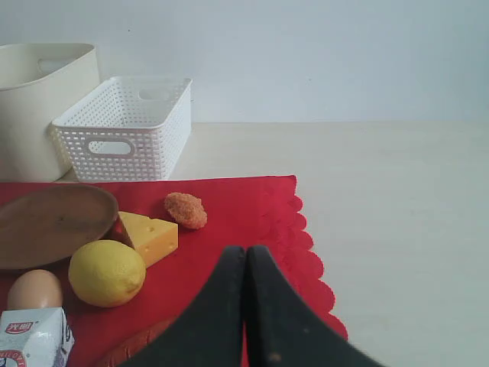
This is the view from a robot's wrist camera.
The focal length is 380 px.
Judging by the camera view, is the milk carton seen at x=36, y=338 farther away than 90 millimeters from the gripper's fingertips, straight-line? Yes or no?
yes
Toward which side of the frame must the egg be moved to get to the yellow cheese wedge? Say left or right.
right
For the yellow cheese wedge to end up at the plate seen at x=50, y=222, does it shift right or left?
left
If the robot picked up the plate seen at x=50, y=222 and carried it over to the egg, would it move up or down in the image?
down
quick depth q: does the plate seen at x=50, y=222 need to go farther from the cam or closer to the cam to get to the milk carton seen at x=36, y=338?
closer
